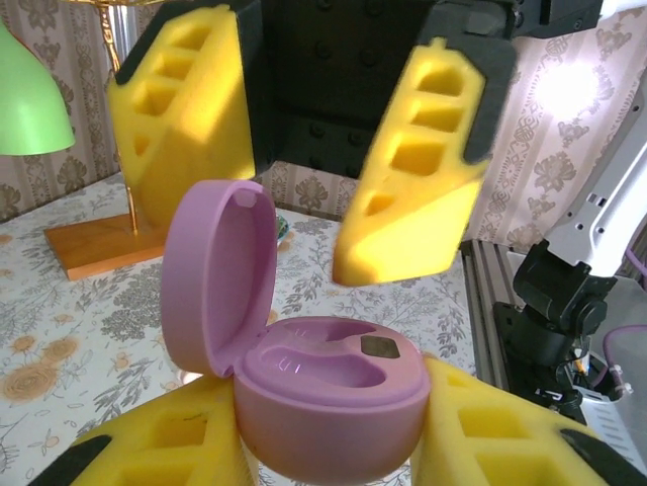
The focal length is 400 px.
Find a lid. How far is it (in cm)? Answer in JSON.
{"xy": [237, 294], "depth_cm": 9.4}
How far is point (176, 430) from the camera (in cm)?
6.7
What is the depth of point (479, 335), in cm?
51.9
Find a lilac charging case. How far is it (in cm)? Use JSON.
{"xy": [331, 390], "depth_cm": 6.4}
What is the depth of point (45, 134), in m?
0.411
